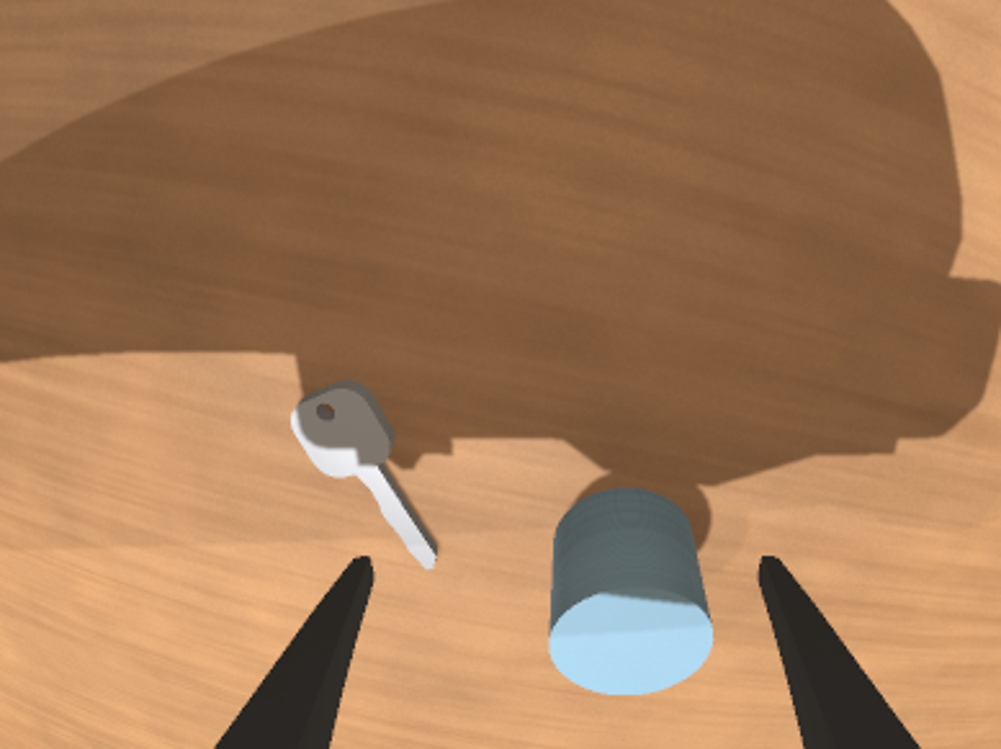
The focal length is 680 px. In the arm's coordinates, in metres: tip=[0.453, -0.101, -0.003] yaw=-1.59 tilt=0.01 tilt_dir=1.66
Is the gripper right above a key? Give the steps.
Key: at (358, 454)
Where the gripper would land: (567, 481)
Gap right in the image: about -0.042 m
Gap up in the image: about 0.008 m
Image right, in the arm's axes = (cos(yaw), sin(yaw)) = (cos(-1.59), sin(-1.59)) = (-0.019, -1.000)
Image up, in the arm's axes = (-sin(yaw), cos(yaw)) = (1.000, -0.019)
Move = gap right * image right + gap up * image up = -0.042 * (-0.019, -1.000) + 0.008 * (1.000, -0.019) = (0.009, 0.042) m
New position = tip + move = (0.453, -0.101) + (0.009, 0.042) = (0.462, -0.059) m
Length of the move = sqrt(0.009^2 + 0.042^2) = 0.043 m
Lined up (within 0.02 m)? 0.043 >= 0.02, so no
